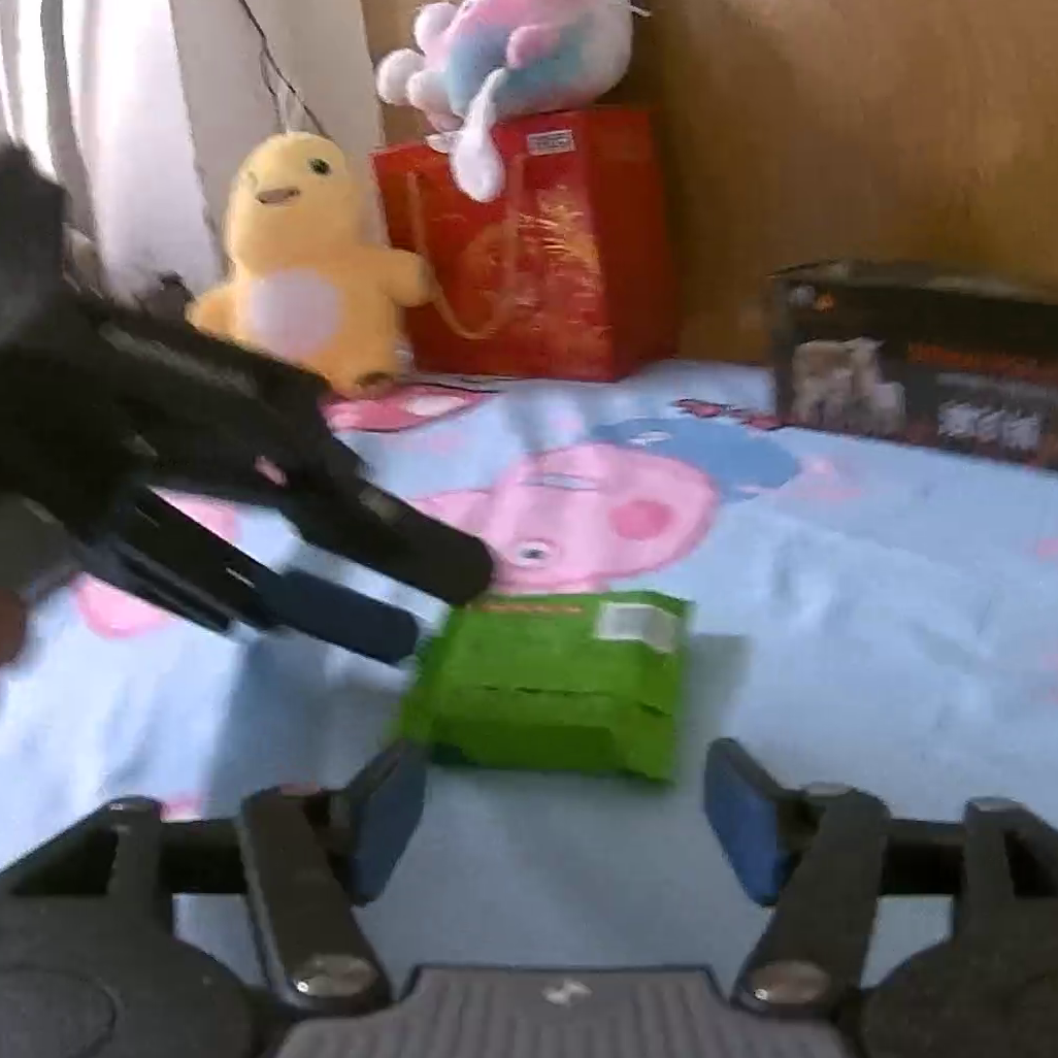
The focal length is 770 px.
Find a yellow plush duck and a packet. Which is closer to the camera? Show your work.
Yellow plush duck: at (306, 262), depth ≈ 50.8 cm
Packet: at (552, 686), depth ≈ 20.7 cm
Depths: 20.7 < 50.8
Closer to the camera: packet
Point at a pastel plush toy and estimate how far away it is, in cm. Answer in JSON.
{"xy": [518, 31], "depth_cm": 39.6}
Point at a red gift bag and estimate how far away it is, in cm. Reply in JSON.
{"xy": [527, 242], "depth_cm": 50.8}
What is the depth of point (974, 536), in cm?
27.7
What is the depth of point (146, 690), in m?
0.26
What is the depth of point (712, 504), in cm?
33.1
